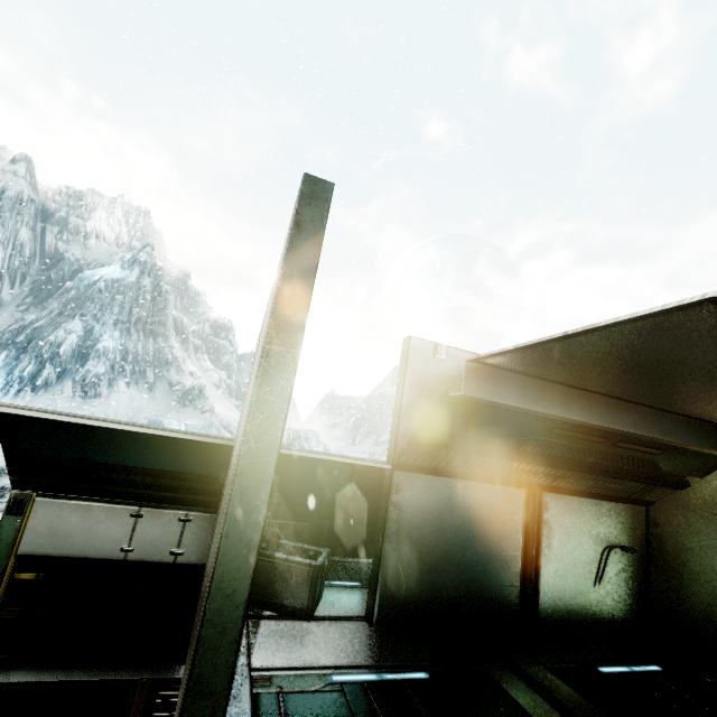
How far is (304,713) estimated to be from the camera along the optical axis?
2.06 meters

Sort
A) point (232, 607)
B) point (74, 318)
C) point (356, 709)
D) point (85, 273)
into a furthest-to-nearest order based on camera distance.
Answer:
point (85, 273), point (74, 318), point (356, 709), point (232, 607)

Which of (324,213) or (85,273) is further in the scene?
(85,273)

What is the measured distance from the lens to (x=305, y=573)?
3148 millimetres

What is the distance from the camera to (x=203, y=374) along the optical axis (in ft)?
128

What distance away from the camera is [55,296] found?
2905 cm

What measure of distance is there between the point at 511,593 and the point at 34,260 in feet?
140

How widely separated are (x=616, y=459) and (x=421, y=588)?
239cm

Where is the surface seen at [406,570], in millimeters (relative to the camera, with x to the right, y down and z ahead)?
(440, 1964, 3316)

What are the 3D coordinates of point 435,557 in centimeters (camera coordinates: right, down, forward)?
(73, 190, 343)

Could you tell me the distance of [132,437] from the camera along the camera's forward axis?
368 cm

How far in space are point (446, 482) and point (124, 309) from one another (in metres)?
32.7

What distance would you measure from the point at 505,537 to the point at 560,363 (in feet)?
7.49

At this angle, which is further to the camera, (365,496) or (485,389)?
(365,496)

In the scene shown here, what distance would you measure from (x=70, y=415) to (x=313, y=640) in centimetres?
270

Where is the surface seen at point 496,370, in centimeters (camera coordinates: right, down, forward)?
(105, 9, 273)

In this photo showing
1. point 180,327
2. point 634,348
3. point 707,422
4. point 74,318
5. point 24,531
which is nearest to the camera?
point 634,348

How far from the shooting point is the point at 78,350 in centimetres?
2578

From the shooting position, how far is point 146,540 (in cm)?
421

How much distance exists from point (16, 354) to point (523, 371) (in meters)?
33.0

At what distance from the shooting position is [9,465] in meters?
3.70

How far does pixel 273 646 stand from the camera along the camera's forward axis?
2619 millimetres

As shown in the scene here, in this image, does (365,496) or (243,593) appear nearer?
(243,593)
